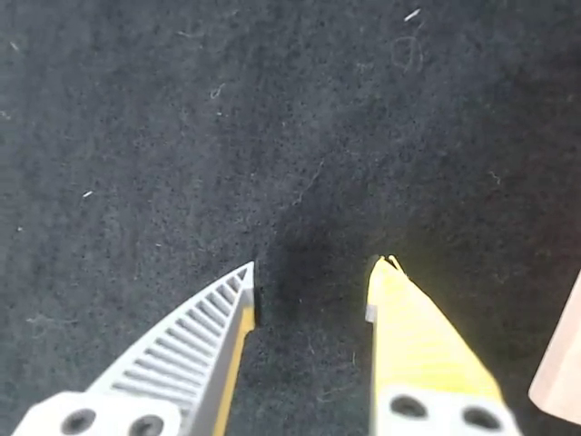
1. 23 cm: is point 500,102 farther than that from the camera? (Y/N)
N.
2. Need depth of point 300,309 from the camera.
About 13.8 cm.
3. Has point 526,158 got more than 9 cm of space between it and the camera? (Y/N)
Y.
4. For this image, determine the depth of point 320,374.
About 14.0 cm.
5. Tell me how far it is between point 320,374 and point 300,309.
About 2.3 cm.
